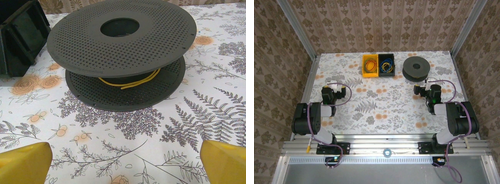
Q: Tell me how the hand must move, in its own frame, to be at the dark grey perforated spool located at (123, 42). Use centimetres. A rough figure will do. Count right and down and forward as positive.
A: 0, -5, 12
